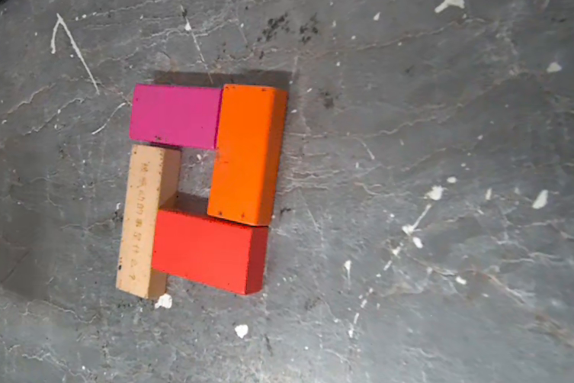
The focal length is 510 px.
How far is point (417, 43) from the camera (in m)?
0.214
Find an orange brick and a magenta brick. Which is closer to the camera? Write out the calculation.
Orange brick: at (254, 108), depth ≈ 23.9 cm
Magenta brick: at (173, 111), depth ≈ 26.5 cm
Depths: 23.9 < 26.5
Closer: orange brick
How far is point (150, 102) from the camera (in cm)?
27.3
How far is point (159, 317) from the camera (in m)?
0.283
